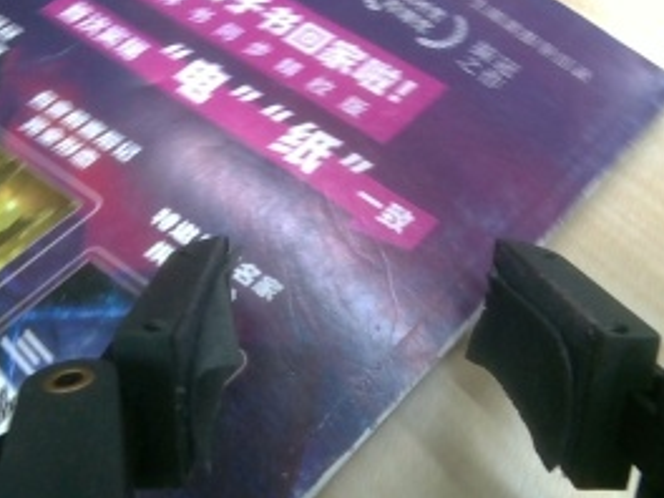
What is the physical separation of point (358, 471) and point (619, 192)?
8.9cm

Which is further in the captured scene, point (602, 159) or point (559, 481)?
point (602, 159)

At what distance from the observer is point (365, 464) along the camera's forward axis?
106mm

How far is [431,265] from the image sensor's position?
105 mm

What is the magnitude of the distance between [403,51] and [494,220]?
0.152ft

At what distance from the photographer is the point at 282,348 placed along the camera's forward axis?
0.334 ft

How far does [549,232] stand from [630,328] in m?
0.048

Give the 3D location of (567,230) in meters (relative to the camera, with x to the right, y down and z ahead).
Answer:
(0.054, -0.004, 0.128)

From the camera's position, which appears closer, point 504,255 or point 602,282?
point 504,255

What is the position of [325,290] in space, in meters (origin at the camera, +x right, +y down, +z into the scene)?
(-0.001, 0.008, 0.113)

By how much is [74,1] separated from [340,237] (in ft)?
0.317

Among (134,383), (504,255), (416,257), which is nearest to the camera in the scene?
(134,383)

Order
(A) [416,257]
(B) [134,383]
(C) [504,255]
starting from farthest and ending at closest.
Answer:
1. (A) [416,257]
2. (C) [504,255]
3. (B) [134,383]

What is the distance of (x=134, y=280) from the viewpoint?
111 millimetres

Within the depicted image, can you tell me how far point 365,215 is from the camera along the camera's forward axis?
0.392 feet

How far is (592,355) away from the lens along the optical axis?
0.071 m

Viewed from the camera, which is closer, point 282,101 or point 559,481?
point 559,481

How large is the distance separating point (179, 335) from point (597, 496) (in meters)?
0.087

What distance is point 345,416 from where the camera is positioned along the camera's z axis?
0.104m

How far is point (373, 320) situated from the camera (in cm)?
11.1

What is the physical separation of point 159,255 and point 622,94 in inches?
4.67

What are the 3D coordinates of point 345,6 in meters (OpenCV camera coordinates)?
(0.004, -0.064, 0.143)

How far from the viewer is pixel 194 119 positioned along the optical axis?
0.416ft
